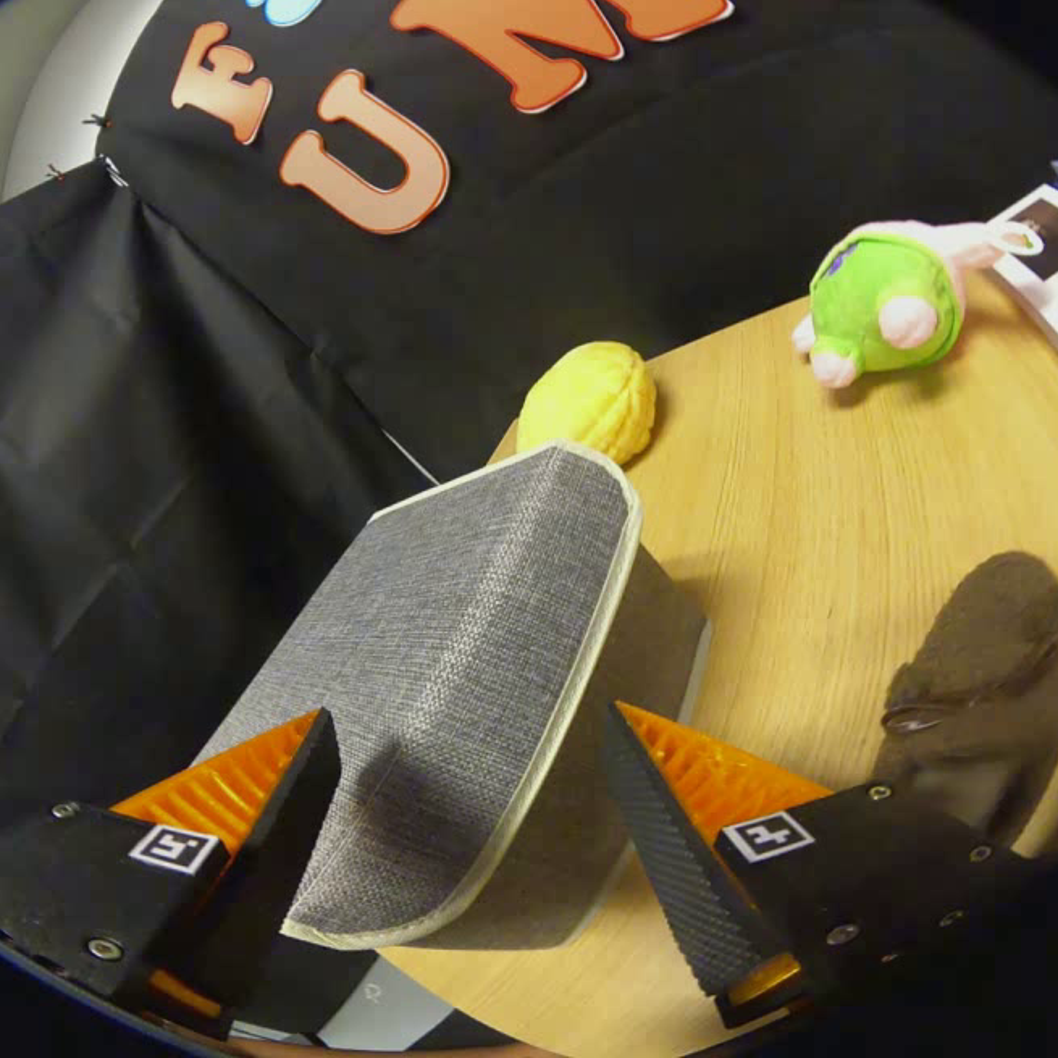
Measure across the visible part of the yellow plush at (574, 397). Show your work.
Actual size: about 13.0 cm
Edges: (530, 392), (655, 408)
Size in the image = sqrt((655 - 530)^2 + (408 - 392)^2) = 126 px
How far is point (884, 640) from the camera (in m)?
0.200
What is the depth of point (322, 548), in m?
1.009
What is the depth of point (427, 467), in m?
1.224
